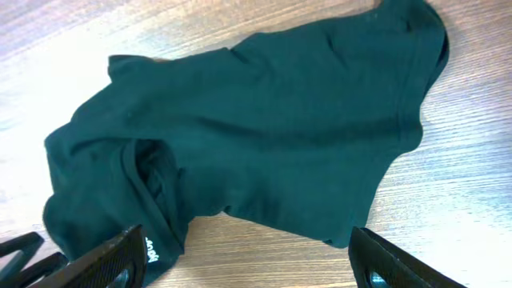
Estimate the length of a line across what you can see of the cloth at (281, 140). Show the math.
Physical span ≈ 38.6 cm
Edge pixels: (53, 188), (418, 112)
Span in pixels = sqrt((418 - 53)^2 + (188 - 112)^2) = 373 px
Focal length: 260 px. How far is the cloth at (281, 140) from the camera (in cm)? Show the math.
Distance from the camera = focal length * physical span / span in pixels = 260 * 38.6 / 373 = 26.9 cm
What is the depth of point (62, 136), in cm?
27.2
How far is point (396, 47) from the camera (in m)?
0.223
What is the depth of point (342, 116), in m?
0.248
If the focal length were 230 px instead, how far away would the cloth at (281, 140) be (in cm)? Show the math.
Distance from the camera = focal length * physical span / span in pixels = 230 * 38.6 / 373 = 23.8 cm
